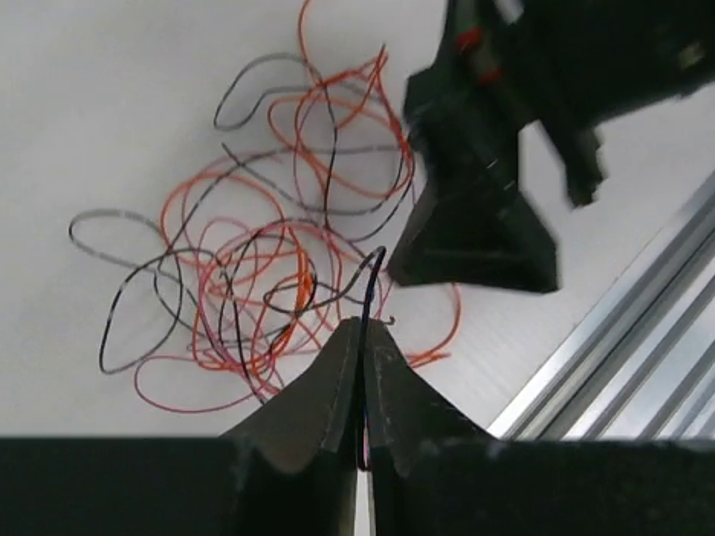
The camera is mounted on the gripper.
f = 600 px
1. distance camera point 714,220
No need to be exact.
42 centimeters
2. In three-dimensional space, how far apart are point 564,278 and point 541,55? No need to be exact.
23 centimeters
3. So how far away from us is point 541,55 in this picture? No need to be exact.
19 centimeters
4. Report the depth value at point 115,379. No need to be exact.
33 centimeters
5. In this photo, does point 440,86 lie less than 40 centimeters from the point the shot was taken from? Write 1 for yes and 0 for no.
1
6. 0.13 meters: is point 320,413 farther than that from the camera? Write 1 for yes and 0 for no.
0
